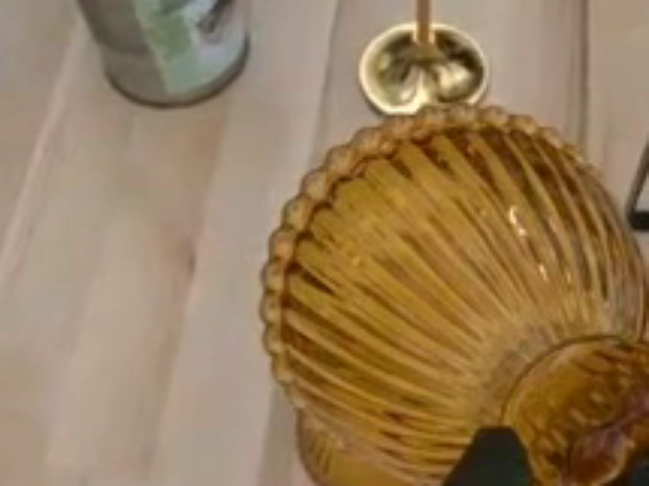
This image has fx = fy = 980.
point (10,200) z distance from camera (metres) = 0.505
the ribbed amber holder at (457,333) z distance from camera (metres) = 0.140
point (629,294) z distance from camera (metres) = 0.137
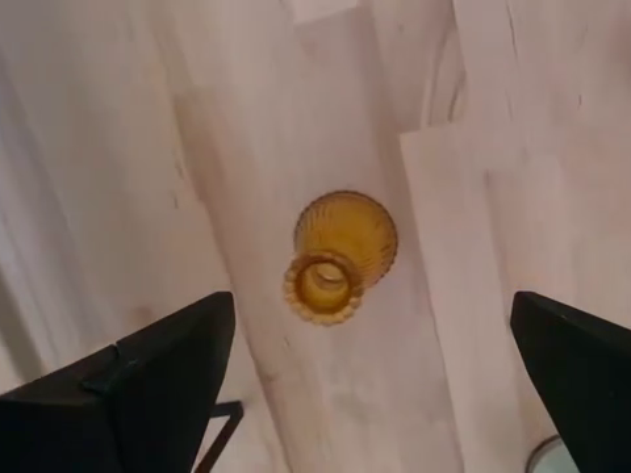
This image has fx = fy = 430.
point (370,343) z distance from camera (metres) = 0.303
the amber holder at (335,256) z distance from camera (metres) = 0.202
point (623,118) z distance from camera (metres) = 0.239
